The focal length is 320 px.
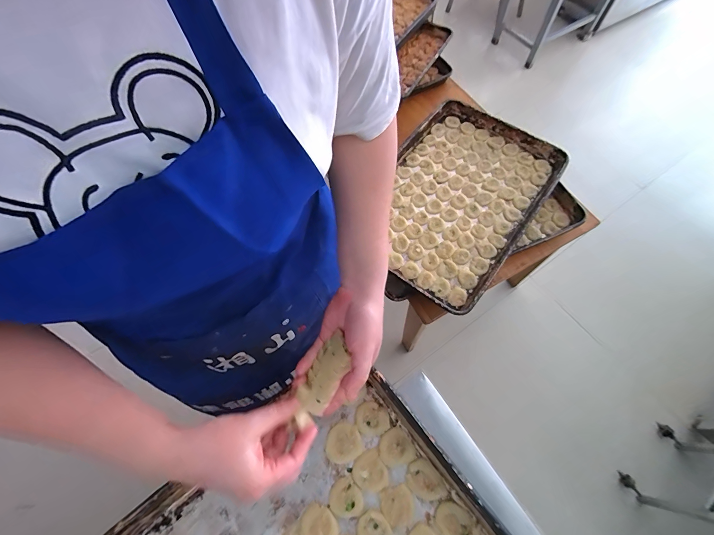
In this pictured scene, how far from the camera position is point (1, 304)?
0.193 m

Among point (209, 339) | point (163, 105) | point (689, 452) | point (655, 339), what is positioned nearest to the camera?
point (163, 105)

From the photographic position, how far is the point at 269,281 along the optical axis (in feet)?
1.151

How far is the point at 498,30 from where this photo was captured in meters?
2.112

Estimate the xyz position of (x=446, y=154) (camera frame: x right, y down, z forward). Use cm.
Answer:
(26.7, -34.0, 95.8)

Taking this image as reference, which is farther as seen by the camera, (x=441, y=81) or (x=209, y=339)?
(x=441, y=81)

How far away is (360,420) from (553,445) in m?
1.292

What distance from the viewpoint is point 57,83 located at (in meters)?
0.138

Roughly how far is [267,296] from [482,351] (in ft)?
4.671

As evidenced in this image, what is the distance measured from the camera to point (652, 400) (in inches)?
48.23

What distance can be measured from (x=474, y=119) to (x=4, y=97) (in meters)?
1.086

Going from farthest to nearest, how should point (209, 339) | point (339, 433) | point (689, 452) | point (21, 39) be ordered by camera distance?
1. point (689, 452)
2. point (339, 433)
3. point (209, 339)
4. point (21, 39)

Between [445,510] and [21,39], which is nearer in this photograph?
[21,39]

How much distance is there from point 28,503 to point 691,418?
8.983 ft

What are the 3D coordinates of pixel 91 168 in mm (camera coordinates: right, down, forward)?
(-133, -50, 164)

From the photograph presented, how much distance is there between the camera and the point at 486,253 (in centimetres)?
82.1

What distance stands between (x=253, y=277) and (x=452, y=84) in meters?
1.159

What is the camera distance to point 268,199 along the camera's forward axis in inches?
8.57

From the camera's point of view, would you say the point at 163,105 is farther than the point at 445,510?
No

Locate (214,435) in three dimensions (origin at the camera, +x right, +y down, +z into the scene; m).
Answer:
(-0.132, 0.156, 0.305)

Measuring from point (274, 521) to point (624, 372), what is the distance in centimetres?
145.8

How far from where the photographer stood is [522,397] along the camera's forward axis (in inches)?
56.95

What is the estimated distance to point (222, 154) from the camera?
6.98 inches
